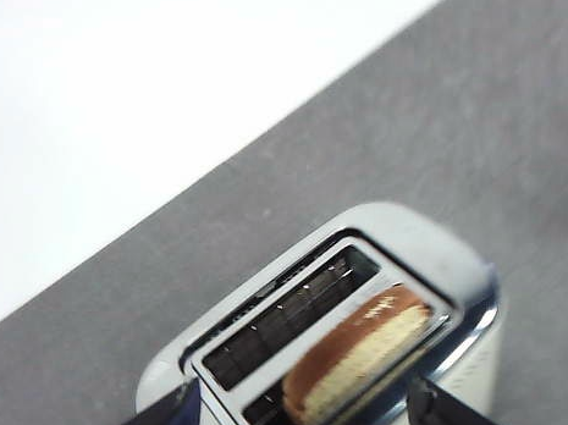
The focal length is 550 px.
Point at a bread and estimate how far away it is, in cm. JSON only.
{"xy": [352, 352], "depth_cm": 31.4}
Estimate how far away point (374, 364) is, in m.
0.354
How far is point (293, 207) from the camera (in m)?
0.707
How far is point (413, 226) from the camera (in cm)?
41.7
